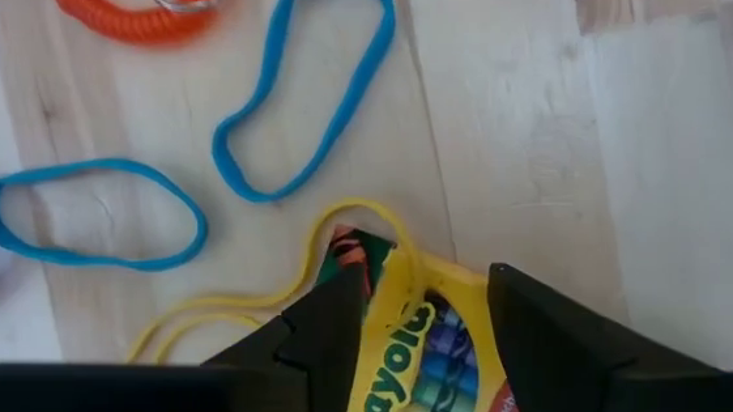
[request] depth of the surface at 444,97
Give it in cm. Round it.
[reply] 12
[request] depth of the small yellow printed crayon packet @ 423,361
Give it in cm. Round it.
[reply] 11
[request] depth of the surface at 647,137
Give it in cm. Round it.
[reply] 11
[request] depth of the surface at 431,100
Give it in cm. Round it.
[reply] 12
